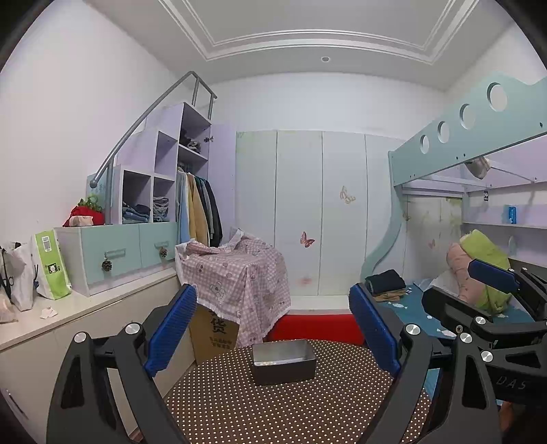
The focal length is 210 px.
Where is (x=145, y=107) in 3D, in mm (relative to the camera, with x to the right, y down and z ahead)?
(-1047, -989, 1268)

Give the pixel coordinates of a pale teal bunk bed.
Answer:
(479, 136)

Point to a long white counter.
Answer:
(85, 303)

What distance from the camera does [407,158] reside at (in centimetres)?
128.6

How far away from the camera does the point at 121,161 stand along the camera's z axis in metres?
1.101

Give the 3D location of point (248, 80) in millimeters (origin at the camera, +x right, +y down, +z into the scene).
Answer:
(-275, -1582, 1839)

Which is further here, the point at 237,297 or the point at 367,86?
the point at 367,86

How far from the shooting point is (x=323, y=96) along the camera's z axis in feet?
5.698

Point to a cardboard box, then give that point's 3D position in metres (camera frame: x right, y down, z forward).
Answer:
[212,335], at (-0.392, 0.671, 1.176)

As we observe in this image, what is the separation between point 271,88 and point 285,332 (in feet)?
7.358

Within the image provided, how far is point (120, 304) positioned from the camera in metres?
0.690

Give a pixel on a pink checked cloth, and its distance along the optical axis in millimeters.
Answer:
(239,273), 1085 millimeters

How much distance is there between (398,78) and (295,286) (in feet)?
8.179

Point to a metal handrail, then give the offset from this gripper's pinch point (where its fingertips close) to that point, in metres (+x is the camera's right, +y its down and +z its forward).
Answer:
(133, 129), offset (-0.768, -0.577, 0.736)

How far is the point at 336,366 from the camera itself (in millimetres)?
448

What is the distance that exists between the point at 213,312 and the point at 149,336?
1225 mm

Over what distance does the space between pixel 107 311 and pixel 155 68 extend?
1.933 metres

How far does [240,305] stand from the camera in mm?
1061

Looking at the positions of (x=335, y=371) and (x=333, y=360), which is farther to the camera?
(x=333, y=360)

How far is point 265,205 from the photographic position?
1.835 m

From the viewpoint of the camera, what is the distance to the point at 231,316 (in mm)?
1043

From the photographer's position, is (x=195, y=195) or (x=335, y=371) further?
(x=195, y=195)
